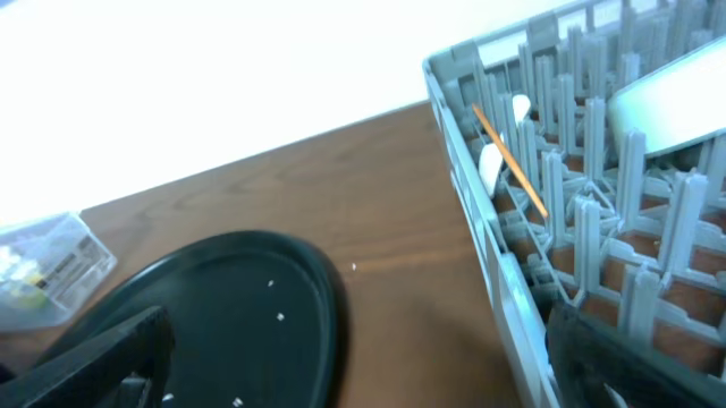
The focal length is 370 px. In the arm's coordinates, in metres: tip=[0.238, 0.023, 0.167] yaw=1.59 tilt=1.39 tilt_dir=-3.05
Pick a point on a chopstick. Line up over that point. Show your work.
Chopstick: pixel (492, 134)
Going straight down, the gripper lands: below the image
Offset right in the image ≈ 0.099 m
Offset up in the image ≈ 0.304 m
Image right, in the arm's axes = (cos(yaw), sin(yaw)) = (cos(1.59), sin(1.59)) = (-0.019, 1.000)
Image up, in the arm's axes = (-sin(yaw), cos(yaw)) = (-1.000, -0.019)
Move = offset right * image right + offset up * image up = 0.099 * (-0.019, 1.000) + 0.304 * (-1.000, -0.019) = (-0.306, 0.093) m
Target = tip + move = (0.238, 0.023) + (-0.306, 0.093) = (-0.068, 0.116) m
Length of the move = sqrt((-0.306)^2 + 0.093^2) = 0.320 m
Lined up before moving (within 0.02 m)? 0.320 >= 0.02, so no
